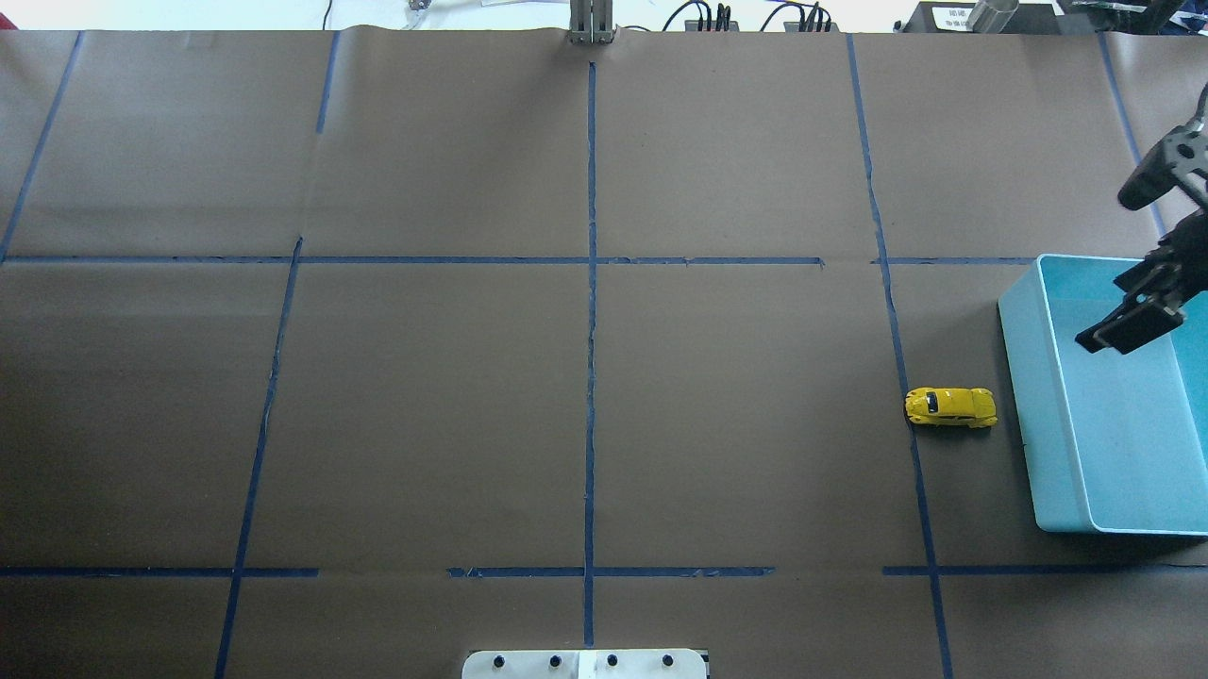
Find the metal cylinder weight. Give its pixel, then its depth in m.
(985, 16), 1.079 m
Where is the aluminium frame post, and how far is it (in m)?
(592, 21), 0.990 m
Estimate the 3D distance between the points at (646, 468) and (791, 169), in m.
0.482
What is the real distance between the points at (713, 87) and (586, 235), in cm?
32.0
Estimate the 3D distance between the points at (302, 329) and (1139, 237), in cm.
115.1
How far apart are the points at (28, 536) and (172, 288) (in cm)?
33.0
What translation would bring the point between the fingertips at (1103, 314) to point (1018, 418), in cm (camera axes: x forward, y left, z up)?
16.7, -2.1, -12.2
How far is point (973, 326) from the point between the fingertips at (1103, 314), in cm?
21.7
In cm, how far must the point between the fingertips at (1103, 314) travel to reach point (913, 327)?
23.0
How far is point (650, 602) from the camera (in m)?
0.743
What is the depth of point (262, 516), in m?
0.779
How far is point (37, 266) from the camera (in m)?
0.890
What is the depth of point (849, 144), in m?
0.973
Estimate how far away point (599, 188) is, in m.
0.938
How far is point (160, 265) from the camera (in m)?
0.890
